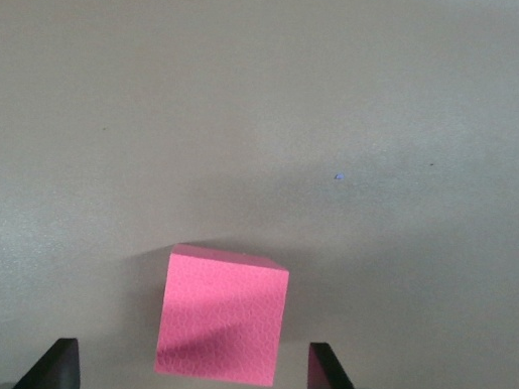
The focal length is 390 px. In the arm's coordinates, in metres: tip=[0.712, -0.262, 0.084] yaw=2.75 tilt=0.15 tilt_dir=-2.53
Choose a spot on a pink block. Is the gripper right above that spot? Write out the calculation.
Pink block: at (223, 296)
Where the gripper would land: (193, 344)
Gap right in the picture ≈ 0.015 m
Gap up in the picture ≈ 0.024 m
Picture right, in the arm's axes = (cos(yaw), sin(yaw)) = (cos(2.75), sin(2.75)) = (-0.924, 0.382)
Picture up, in the arm's axes = (-sin(yaw), cos(yaw)) = (-0.382, -0.924)
Move = gap right × picture right + gap up × picture up = 0.015 × (-0.924, 0.382) + 0.024 × (-0.382, -0.924) = (-0.023, -0.016) m
Goal = tip + move = (0.712, -0.262) + (-0.023, -0.016) = (0.689, -0.278) m
Distance to move = √((-0.023)² + (-0.016)²) = 0.028 m
Lined up (within 0.02 m)? 0.028 ≥ 0.02, so no
